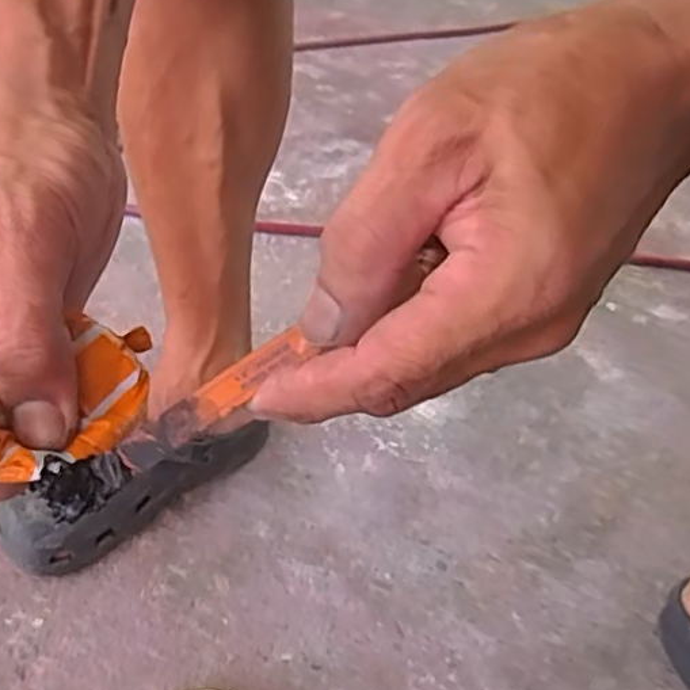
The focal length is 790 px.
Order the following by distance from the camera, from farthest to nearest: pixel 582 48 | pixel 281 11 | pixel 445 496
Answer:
pixel 445 496 > pixel 281 11 > pixel 582 48

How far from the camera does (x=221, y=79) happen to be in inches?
18.95

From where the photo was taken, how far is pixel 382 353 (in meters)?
0.213

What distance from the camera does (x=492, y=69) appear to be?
22.4 cm

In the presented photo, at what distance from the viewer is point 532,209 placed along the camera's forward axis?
0.209 meters

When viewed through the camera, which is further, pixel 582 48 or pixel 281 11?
pixel 281 11

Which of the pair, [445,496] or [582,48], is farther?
[445,496]

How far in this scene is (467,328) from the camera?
21.0 cm

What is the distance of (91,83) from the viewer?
0.279m

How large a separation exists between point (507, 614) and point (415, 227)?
48.2 centimetres

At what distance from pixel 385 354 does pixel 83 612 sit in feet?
1.457

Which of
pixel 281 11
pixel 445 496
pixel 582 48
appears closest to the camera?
pixel 582 48

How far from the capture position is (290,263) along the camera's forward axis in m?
0.982

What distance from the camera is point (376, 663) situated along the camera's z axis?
568 mm

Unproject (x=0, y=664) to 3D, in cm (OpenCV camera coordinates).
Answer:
(-24.5, 22.7, 50.6)

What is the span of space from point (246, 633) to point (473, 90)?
45.6 centimetres

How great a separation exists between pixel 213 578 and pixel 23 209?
0.440m

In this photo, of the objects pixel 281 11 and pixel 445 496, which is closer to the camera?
pixel 281 11

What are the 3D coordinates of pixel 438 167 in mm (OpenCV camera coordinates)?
(22, -44, 222)

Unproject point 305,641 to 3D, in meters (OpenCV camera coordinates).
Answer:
(-0.029, 0.224, 0.571)

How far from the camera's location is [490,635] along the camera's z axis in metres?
0.608

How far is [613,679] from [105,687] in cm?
37.7

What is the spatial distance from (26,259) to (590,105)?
152 millimetres
